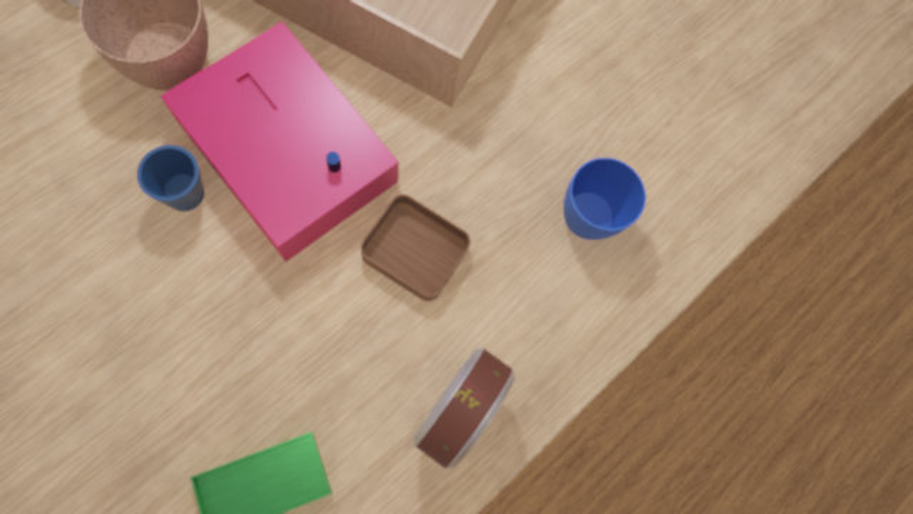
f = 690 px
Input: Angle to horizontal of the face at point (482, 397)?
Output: 11 degrees
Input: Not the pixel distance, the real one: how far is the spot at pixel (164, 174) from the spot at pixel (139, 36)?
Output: 13.7 cm
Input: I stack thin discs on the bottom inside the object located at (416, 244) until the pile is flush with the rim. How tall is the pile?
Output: 1.8 cm
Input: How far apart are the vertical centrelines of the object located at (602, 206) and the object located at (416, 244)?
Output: 15.2 cm
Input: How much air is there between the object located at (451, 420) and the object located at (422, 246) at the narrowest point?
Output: 5.5 cm
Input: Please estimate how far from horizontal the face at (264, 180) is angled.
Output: 0 degrees
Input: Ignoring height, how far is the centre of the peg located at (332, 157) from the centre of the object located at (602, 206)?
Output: 21.4 cm
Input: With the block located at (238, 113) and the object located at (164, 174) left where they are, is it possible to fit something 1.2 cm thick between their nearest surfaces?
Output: no
